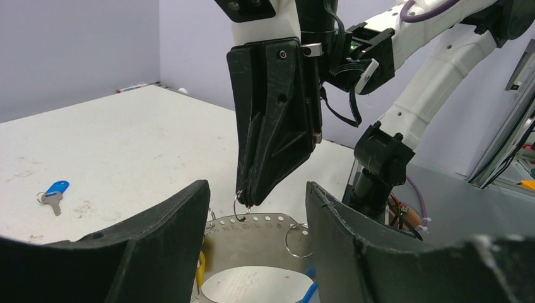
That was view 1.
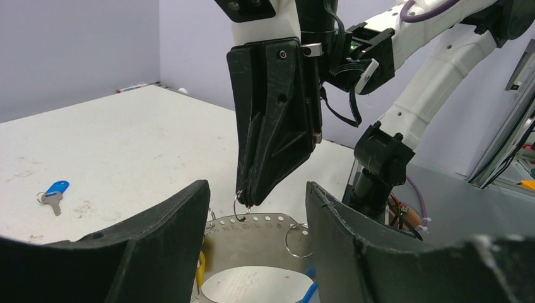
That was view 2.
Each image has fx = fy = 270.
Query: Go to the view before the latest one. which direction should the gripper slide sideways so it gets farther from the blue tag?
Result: right
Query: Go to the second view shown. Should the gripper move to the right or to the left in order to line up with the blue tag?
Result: left
